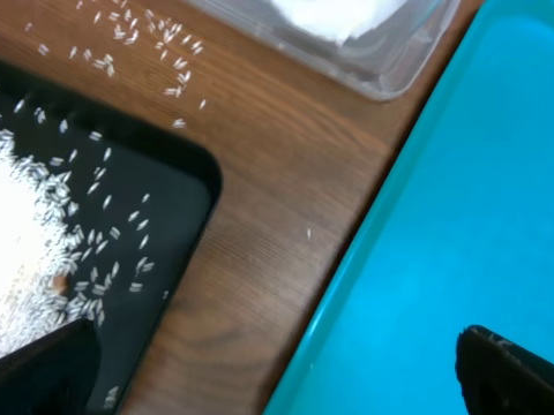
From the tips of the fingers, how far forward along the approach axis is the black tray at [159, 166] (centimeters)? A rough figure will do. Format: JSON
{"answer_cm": 16}
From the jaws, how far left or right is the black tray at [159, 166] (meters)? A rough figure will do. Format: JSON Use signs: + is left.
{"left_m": 0.08}
